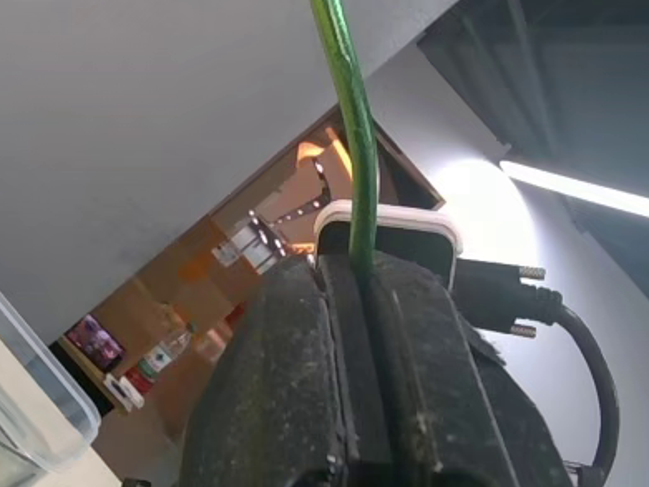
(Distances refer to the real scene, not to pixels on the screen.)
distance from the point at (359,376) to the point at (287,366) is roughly 0.7cm
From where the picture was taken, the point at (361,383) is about 6.3cm away.
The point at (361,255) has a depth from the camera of 8.4cm.
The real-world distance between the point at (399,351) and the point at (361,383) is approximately 0.5cm.
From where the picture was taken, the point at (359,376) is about 6.4cm away.
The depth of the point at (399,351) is 6.6cm.
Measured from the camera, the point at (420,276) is 7.9cm away.
